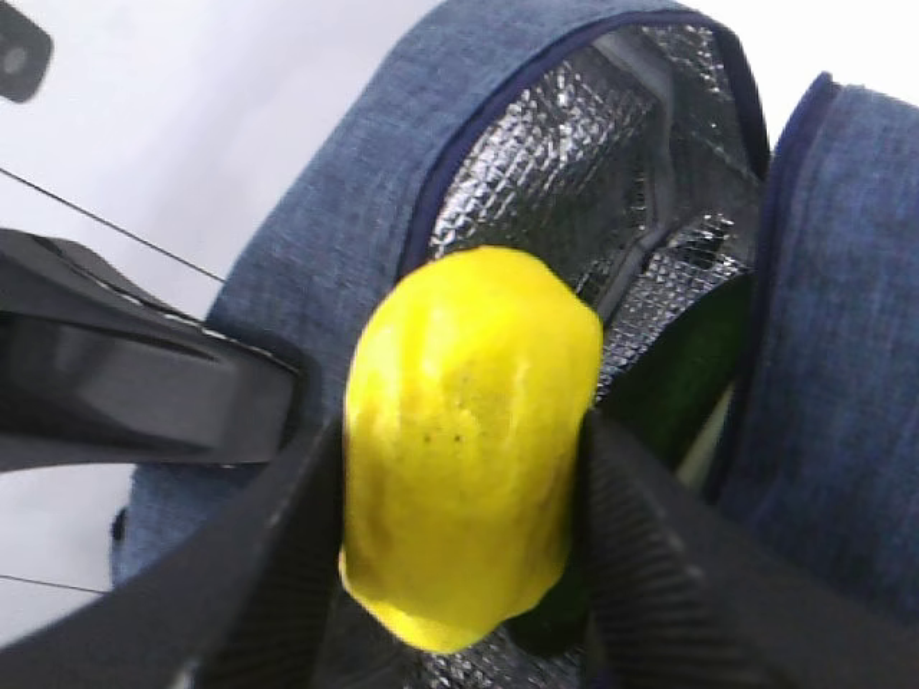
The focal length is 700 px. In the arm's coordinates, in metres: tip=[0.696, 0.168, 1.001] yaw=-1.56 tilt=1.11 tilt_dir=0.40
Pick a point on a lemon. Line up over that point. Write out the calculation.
Lemon: at (467, 447)
Going straight down, the gripper lands at: (455, 466)
Offset right in the picture ≈ 0.013 m
Offset up in the picture ≈ -0.004 m
Picture right, in the arm's axes = (cos(yaw), sin(yaw)) = (cos(-1.56), sin(-1.56)) = (0.011, -1.000)
Picture up, in the arm's axes = (-sin(yaw), cos(yaw)) = (1.000, 0.011)
Move = offset right × picture right + offset up × picture up = 0.013 × (0.011, -1.000) + (-0.004) × (1.000, 0.011) = (-0.004, -0.013) m
New position = tip + move = (0.696, 0.168) + (-0.004, -0.013) = (0.692, 0.155) m
Distance to move = √((-0.004)² + (-0.013)²) = 0.014 m
Already lined up (within 0.02 m)? 0.014 < 0.02, so yes
